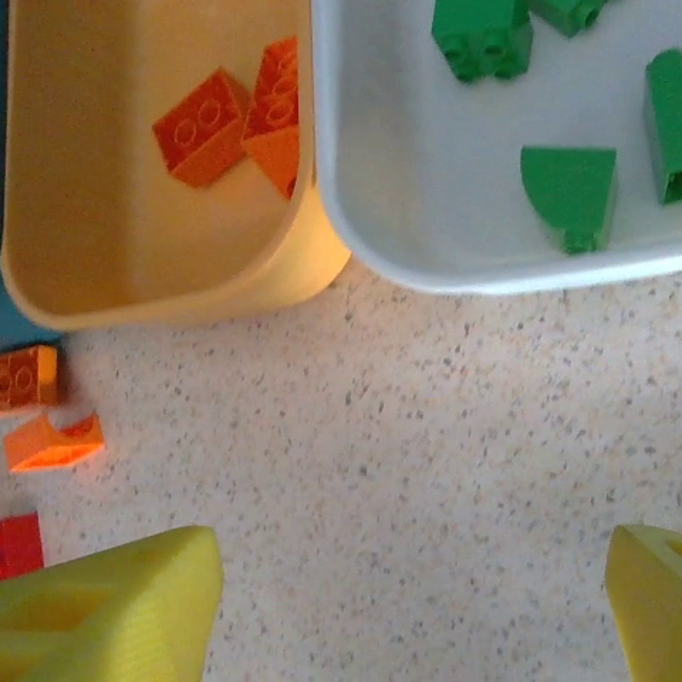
### From the camera's view, which way would the green brick located at [570, 183] have to be slid to move it away from the gripper, right or left?
Right.

### Once the photo is flipped top to bottom, which side of the frame holds the green brick located at [570, 183], right or left?
Right.

